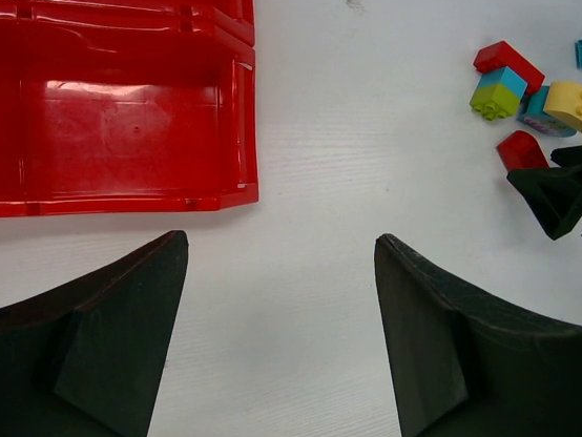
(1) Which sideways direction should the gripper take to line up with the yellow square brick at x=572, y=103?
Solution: right
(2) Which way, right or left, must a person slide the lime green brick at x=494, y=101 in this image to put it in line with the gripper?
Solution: left
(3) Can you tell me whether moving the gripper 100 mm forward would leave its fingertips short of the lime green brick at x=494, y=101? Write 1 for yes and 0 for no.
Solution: 1
